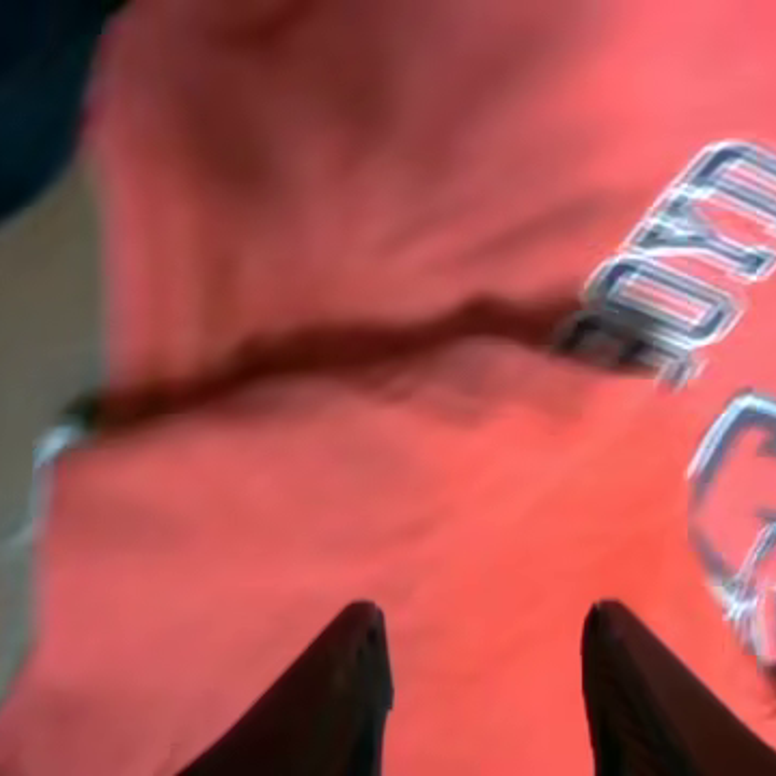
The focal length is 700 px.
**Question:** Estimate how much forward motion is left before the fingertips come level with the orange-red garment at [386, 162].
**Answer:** approx. 4.7 in

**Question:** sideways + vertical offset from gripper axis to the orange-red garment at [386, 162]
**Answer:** 1.0 in to the left and 1.8 in up

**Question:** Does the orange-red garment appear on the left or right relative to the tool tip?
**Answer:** left

